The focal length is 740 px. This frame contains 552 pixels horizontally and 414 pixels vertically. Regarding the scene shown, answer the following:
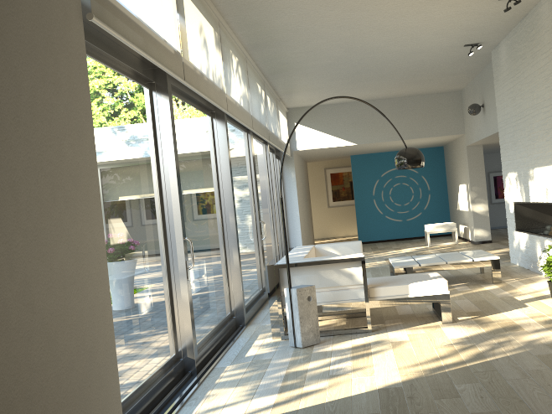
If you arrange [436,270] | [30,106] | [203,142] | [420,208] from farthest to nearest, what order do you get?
[420,208] > [436,270] > [203,142] > [30,106]

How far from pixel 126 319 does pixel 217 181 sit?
3.00 metres

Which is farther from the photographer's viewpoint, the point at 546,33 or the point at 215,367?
the point at 546,33

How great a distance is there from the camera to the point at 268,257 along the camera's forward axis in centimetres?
1002

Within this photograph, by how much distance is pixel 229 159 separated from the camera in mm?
7233

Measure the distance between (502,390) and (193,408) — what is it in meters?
1.79

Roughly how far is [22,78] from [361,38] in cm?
667

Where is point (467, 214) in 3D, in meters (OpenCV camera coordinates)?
(3.96, 0.16, 15.15)

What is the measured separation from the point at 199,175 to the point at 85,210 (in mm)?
3198

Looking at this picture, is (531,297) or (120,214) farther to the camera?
(531,297)

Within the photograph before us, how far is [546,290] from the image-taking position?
7545 mm

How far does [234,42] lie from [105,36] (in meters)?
4.05

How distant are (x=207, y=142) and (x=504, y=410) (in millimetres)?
4017

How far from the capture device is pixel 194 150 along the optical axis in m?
6.30

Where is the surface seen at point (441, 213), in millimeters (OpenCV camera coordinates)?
(4032, 154, 17958)

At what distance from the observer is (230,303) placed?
725cm

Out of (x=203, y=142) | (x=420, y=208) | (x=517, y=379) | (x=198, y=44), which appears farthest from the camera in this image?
(x=420, y=208)

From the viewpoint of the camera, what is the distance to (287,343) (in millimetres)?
6147

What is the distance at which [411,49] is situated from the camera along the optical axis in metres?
9.85

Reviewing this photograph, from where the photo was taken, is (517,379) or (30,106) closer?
(30,106)

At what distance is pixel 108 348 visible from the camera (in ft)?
11.0

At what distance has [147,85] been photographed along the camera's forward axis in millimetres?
5289

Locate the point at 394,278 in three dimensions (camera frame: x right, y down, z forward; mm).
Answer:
(1092, 658, 6764)
